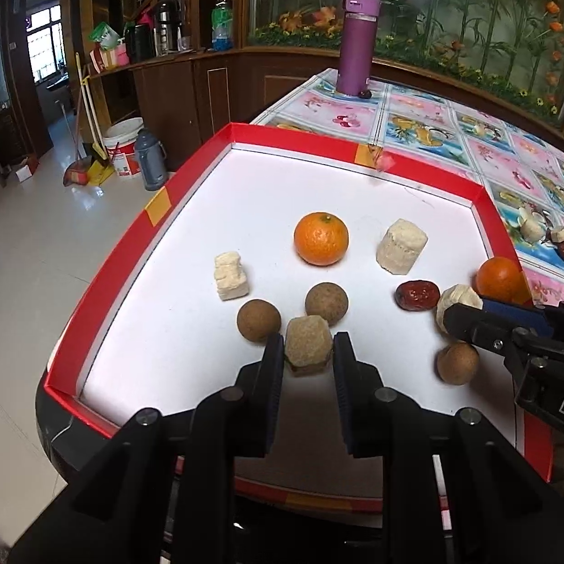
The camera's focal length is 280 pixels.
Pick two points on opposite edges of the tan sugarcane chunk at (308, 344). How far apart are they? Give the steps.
True size ~ 2.7 cm
Endpoints: (308, 315), (308, 374)
Apparent size = 374 - 315 = 59 px
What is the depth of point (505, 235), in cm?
18.7
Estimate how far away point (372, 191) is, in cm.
23.3
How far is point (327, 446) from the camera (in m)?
0.110
